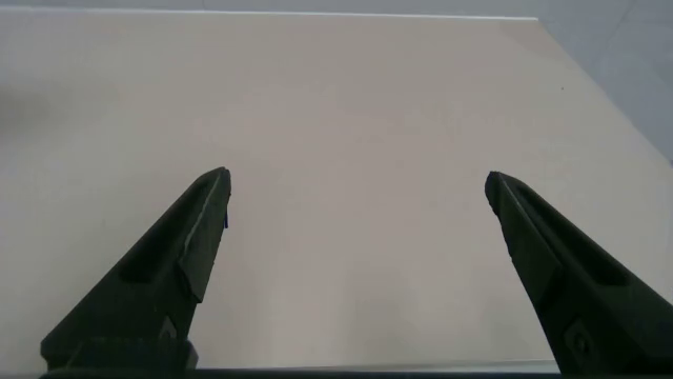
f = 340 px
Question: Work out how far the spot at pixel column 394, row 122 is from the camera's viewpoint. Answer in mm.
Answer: about 437 mm

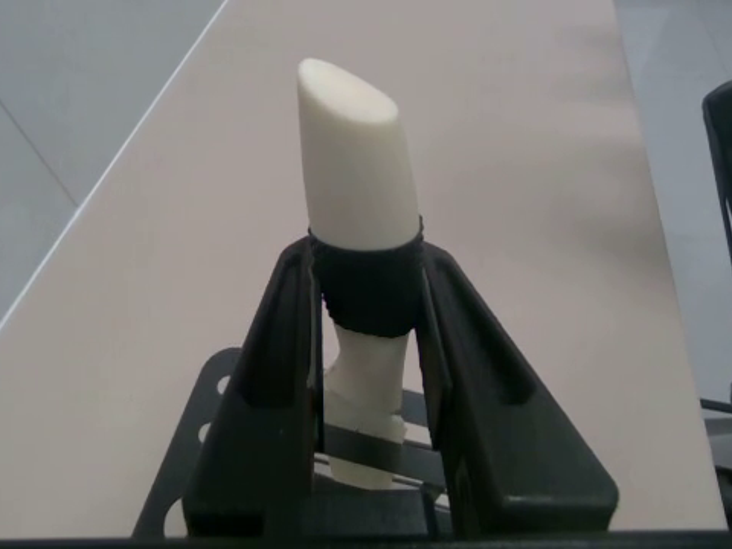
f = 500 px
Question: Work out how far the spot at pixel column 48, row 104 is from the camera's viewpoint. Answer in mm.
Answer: about 484 mm

